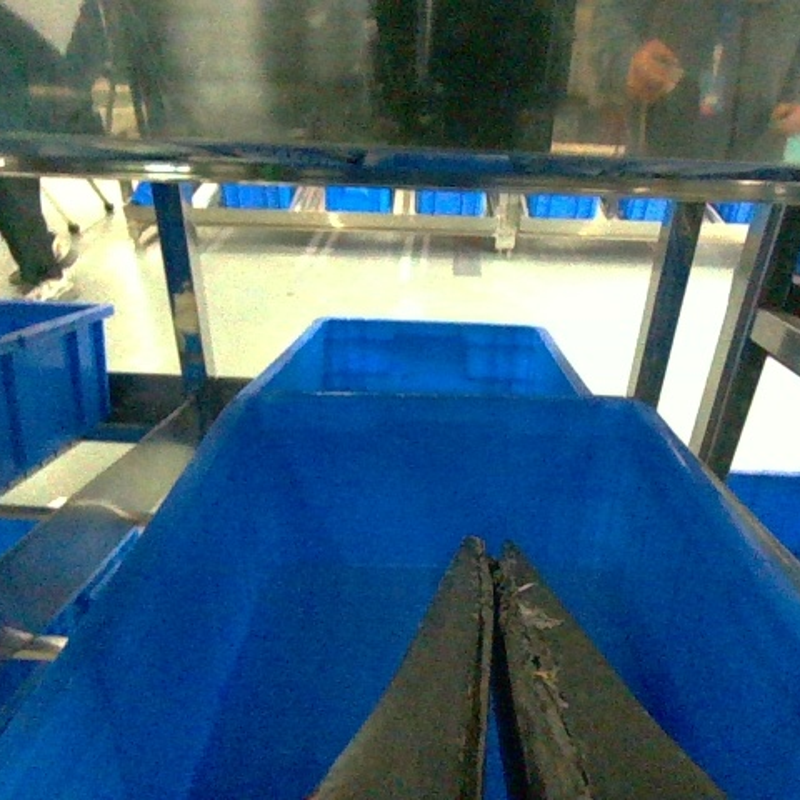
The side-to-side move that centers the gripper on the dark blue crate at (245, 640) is one hundred thirty-eight millimetres left.
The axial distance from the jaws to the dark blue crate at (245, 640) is two hundred sixty-three millimetres.
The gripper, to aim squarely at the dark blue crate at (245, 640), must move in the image down.
